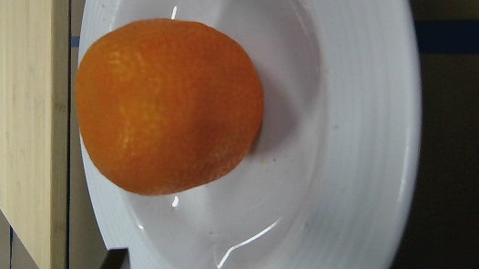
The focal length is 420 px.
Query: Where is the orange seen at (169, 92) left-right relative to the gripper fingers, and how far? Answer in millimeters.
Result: left by 24
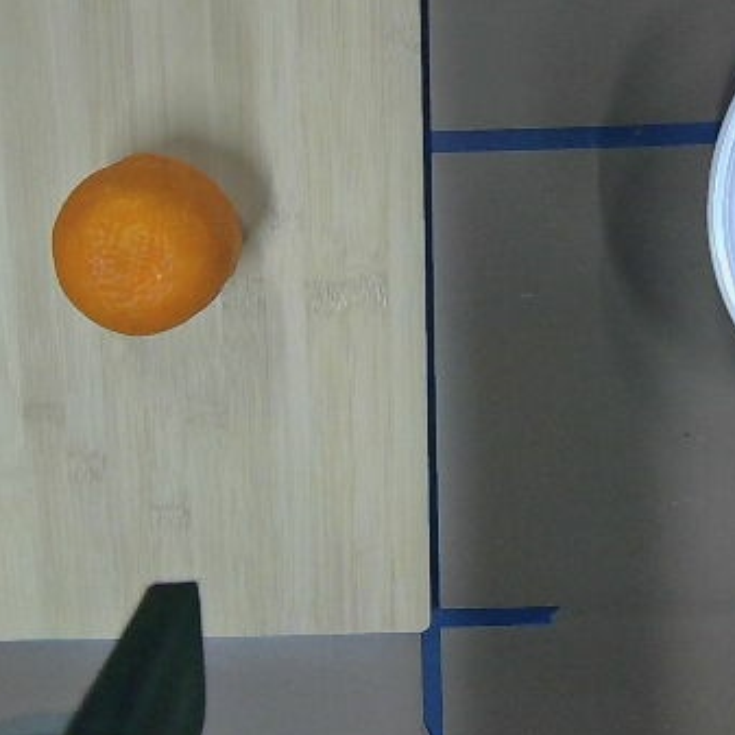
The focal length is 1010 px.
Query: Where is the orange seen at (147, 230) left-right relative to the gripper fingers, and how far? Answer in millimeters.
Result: left by 122
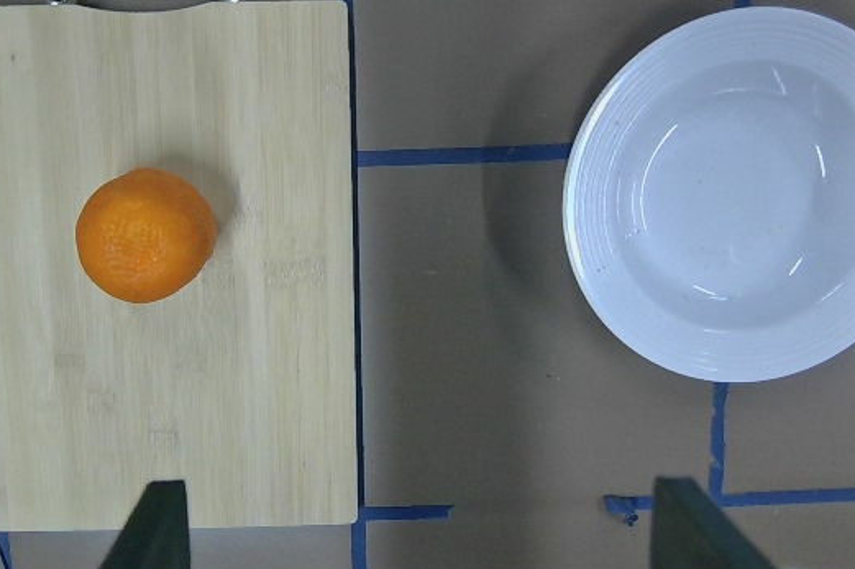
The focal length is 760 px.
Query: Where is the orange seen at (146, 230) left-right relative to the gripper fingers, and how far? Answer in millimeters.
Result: left by 123
